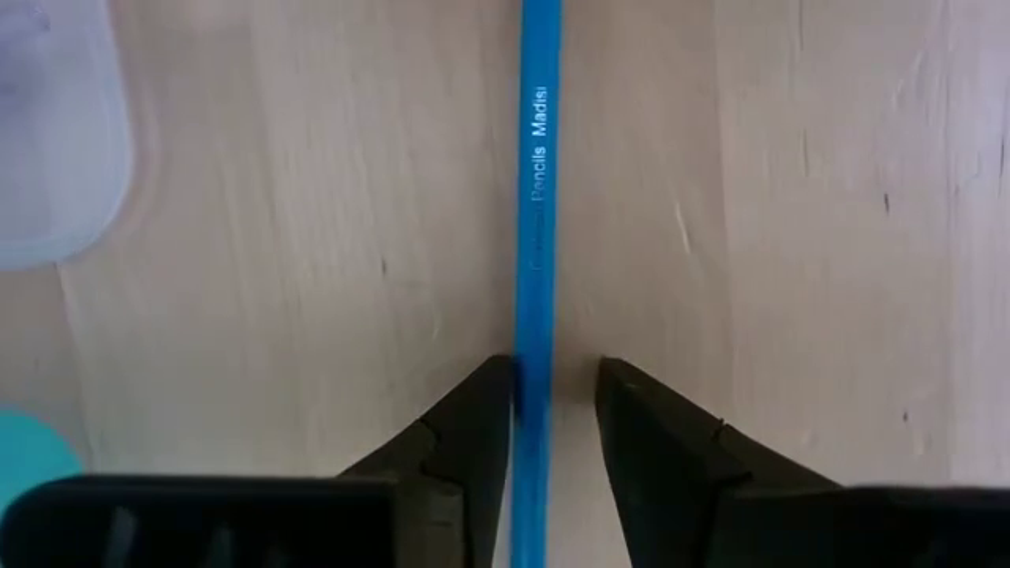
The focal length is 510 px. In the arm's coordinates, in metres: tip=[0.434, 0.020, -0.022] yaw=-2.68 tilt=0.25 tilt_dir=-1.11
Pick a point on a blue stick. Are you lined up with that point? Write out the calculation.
Blue stick: pixel (531, 515)
Going straight down, the gripper lands at: (556, 378)
Error right in the picture ≈ -0.006 m
Error up in the picture ≈ -0.021 m
Picture right, in the arm's axes = (cos(yaw), sin(yaw)) = (cos(-2.68), sin(-2.68)) = (-0.895, -0.445)
Picture up, in the arm's axes = (-sin(yaw), cos(yaw)) = (0.445, -0.895)
Move = error right · picture right + error up · picture up = -0.006 · (-0.895, -0.445) + (-0.021) · (0.445, -0.895) = (-0.004, 0.021) m
Goal = tip + move = (0.434, 0.020) + (-0.004, 0.021) = (0.430, 0.041) m
Length of the move = √((-0.004)² + 0.021²) = 0.021 m
Lined up (within 0.02 m)? 0.021 ≥ 0.02, so no
